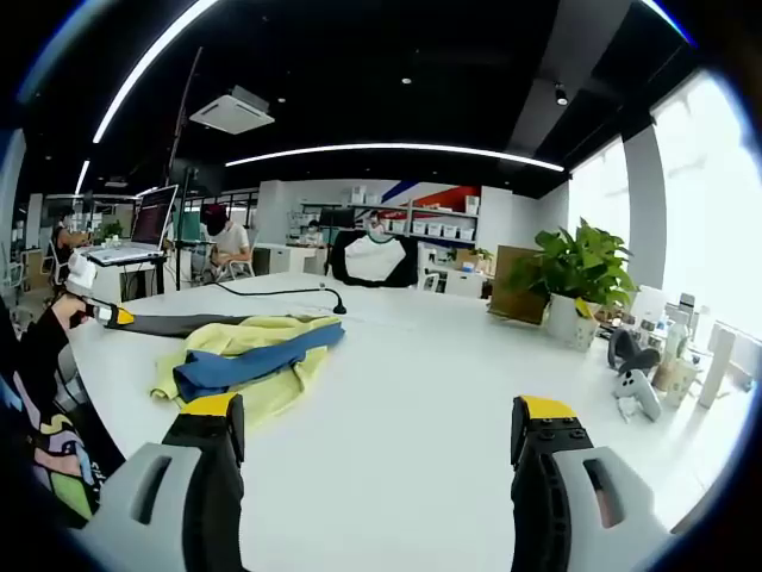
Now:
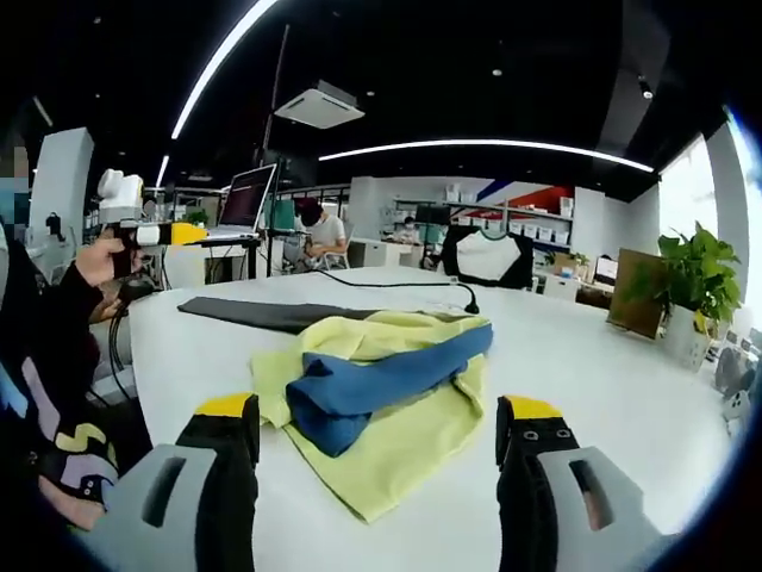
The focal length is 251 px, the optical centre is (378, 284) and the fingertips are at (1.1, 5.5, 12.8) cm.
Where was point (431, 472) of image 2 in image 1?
[256, 425]
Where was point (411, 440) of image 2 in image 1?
[251, 404]
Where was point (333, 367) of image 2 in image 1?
[200, 357]
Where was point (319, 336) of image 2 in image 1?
[202, 339]
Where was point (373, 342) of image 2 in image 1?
[239, 341]
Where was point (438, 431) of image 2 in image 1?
[271, 399]
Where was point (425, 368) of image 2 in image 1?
[271, 358]
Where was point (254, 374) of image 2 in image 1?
[157, 369]
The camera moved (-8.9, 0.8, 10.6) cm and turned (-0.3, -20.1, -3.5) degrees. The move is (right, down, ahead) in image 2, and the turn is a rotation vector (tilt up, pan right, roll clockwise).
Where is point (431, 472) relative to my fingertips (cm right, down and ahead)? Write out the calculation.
Match in image 1: (256, 425)
Lens distortion: too large to triangulate
Depth by eye ~ 13.5 cm
Right of the camera ~ 3.6 cm
Down from the camera ~ 13.0 cm
From the fingertips = (right, down, depth) - fingertips = (3.6, 13.0, 13.5) - (1.1, 5.5, 12.8) = (2.5, 7.5, 0.7) cm
Between the fingers? no
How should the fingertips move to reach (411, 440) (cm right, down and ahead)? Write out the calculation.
Match in image 1: (251, 404)
Lens distortion: too large to triangulate
Depth by eye ~ 16.9 cm
Right of the camera ~ 2.6 cm
Down from the camera ~ 12.2 cm
From the fingertips = (right, down, depth) - fingertips = (2.6, 12.2, 16.9) - (1.1, 5.5, 12.8) = (1.5, 6.7, 4.1) cm
Between the fingers? no
